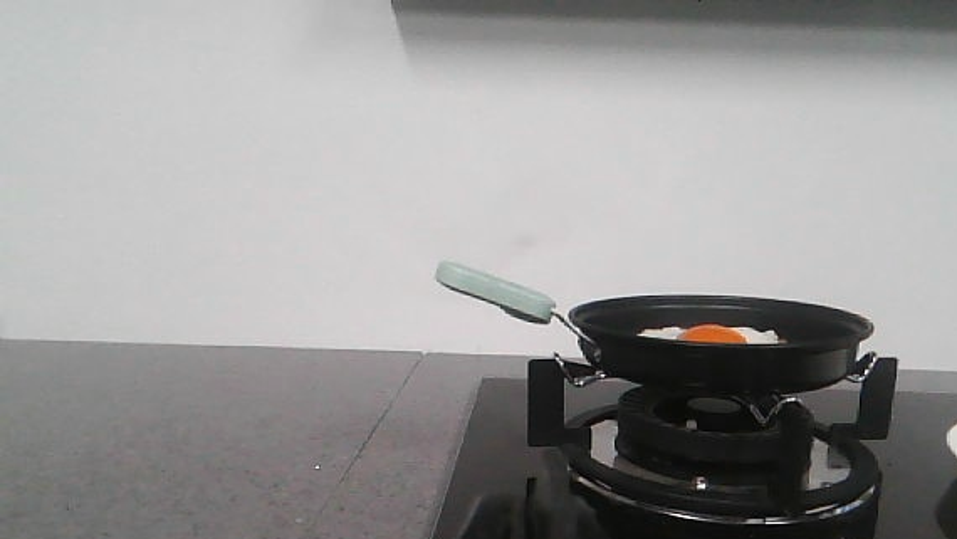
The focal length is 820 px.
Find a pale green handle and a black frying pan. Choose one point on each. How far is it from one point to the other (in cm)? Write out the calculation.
Pale green handle: at (531, 306), depth ~ 42.5 cm
Black frying pan: at (815, 356), depth ~ 39.5 cm
Gap in the image plane ~ 13.9 cm
Depth gap = 42.5 - 39.5 = 3.0 cm
Distance = sqrt(gap in the image plane**2 + depth gap**2) = sqrt(13.9**2 + 3.0**2) = 14.2 cm
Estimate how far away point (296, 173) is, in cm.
71.7
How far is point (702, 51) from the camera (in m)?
0.685
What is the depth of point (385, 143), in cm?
70.9
